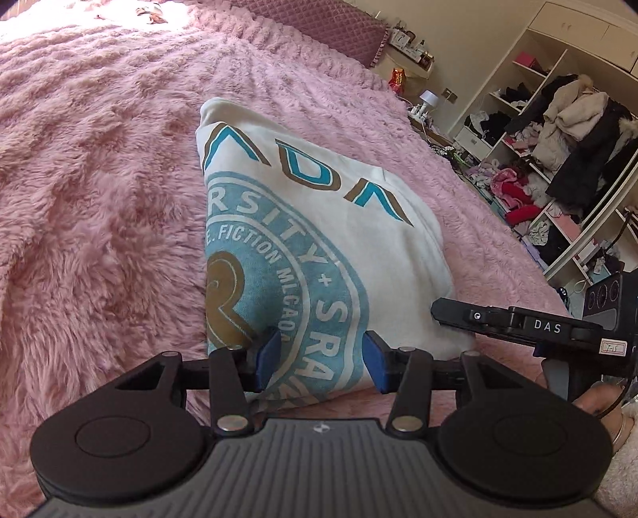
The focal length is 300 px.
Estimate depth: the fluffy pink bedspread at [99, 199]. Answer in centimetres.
The fluffy pink bedspread at [99, 199] sits about 15.6 centimeters away.

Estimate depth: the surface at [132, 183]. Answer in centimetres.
The surface at [132, 183] sits about 18.0 centimeters away.

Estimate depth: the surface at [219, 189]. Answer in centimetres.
The surface at [219, 189] sits about 18.4 centimeters away.

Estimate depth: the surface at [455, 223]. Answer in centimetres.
The surface at [455, 223] sits about 46.5 centimeters away.

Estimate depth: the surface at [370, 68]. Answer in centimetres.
The surface at [370, 68] sits about 177.0 centimeters away.

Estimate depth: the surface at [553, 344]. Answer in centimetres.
The surface at [553, 344] sits about 16.2 centimeters away.

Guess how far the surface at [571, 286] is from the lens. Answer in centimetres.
Its depth is about 171.1 centimeters.

